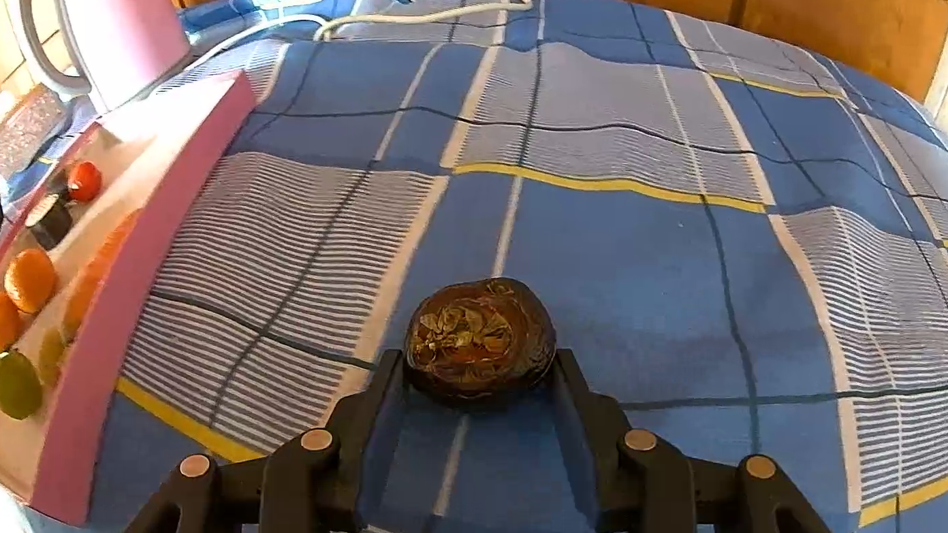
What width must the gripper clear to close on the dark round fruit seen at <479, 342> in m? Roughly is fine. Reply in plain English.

The dark round fruit seen at <479, 342>: about 0.04 m.

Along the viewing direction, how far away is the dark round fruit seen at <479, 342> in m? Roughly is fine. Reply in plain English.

It's about 0.11 m away.

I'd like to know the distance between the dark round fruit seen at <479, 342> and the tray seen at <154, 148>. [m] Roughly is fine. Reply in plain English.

0.30 m

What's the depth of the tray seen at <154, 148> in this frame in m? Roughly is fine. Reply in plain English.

Estimated at 0.24 m.

